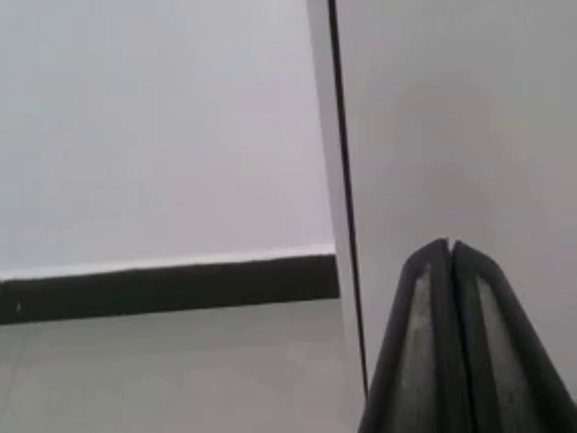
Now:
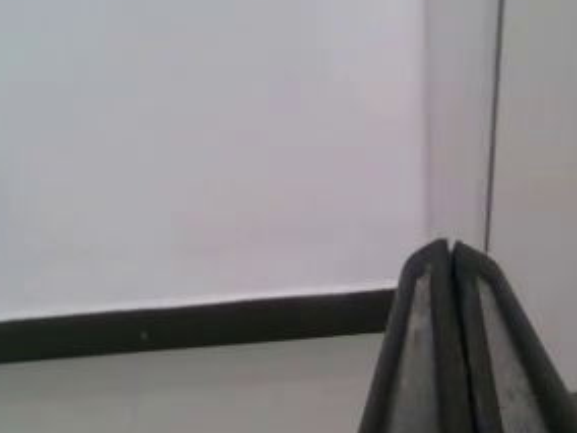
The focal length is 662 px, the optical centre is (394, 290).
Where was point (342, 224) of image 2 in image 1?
[225, 186]
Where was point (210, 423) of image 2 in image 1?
[81, 414]
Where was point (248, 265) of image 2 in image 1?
[119, 232]
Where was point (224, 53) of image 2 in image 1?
out of view
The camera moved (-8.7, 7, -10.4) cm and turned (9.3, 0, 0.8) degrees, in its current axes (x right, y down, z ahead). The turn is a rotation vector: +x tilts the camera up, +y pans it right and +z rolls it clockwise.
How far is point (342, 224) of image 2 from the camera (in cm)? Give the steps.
Same point in image 1: (225, 186)
Lens distortion: small
Without the rotation = (225, 186) rotated by (-9.3, 0, -0.8) degrees = (226, 297)
Parallax in x = 226 - 342 = -116 px
Pixels from centre = 226 - 394 = -168 px
Depth = (focal length * move right - pixels from centre * move ahead) / parallax = (662 * (-8.7) - (-168) * (-10.4)) / (-116) = (-5759.4 - 1747.2) / (-116) = -7506.6 / (-116) = 64.7 cm
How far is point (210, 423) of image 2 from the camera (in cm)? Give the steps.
Same point in image 1: (81, 414)
Lens distortion: small
Without the rotation = (81, 414) rotated by (-9.3, 0, -0.8) degrees = (69, 534)
Parallax in x = 69 - 210 = -141 px
Pixels from centre = 69 - 394 = -325 px
Depth = (focal length * move right - pixels from centre * move ahead) / parallax = (662 * (-8.7) - (-325) * (-10.4)) / (-141) = (-5759.4 - 3380) / (-141) = -9139.4 / (-141) = 64.8 cm
